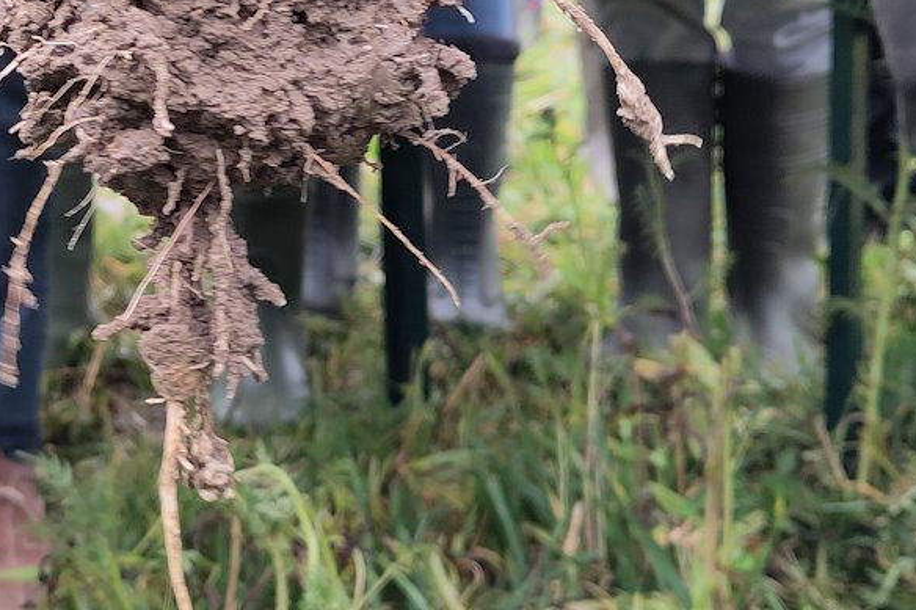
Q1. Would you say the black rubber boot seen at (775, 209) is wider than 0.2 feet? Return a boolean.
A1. True

